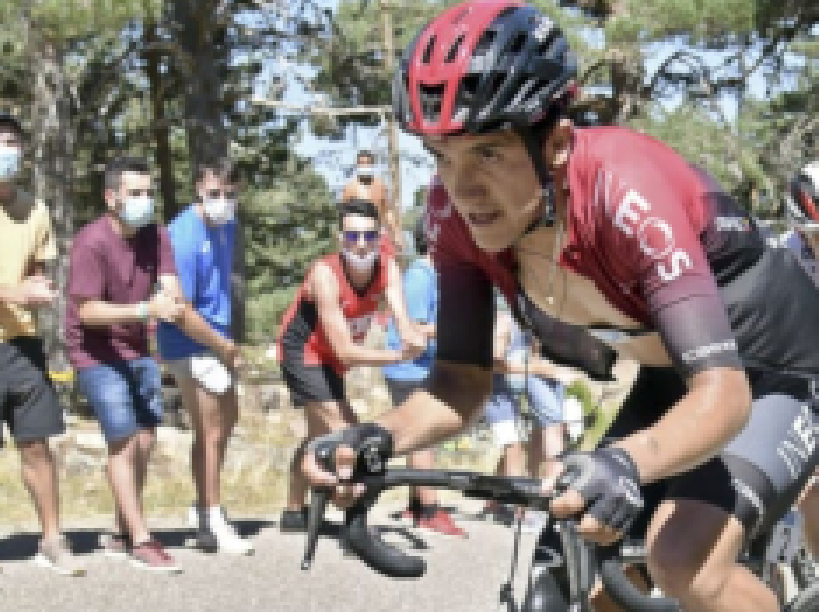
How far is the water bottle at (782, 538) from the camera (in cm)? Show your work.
Opposite edges: (795, 508), (775, 563)
Actual size ≈ 15.5 cm
Size in the image = √((795 - 775)² + (563 - 508)²) = 59 px
Focal length ≈ 1640 px
Depth = focal length · actual size / size in the image = 1640 · 15.5 / 59 = 430.8 cm
